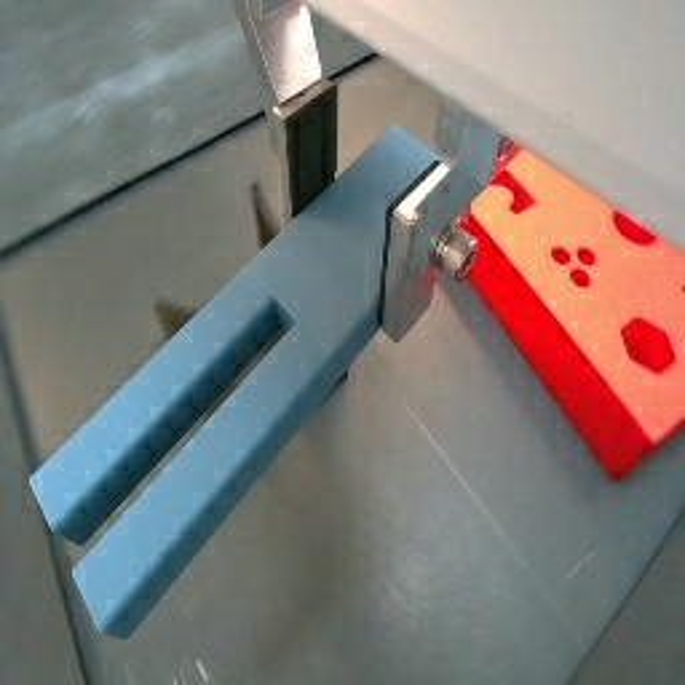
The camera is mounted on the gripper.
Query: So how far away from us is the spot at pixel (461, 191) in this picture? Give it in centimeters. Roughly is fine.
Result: It's roughly 12 centimeters from the lens.
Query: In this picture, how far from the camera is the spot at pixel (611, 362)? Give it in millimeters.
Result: About 284 millimeters.
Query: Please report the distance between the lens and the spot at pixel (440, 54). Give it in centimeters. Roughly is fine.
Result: Around 7 centimeters.
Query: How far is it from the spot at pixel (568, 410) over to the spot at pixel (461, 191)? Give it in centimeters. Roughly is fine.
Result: Just about 26 centimeters.
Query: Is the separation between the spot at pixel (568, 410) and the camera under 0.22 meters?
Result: no
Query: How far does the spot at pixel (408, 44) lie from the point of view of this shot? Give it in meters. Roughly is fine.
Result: Somewhere near 0.08 meters.
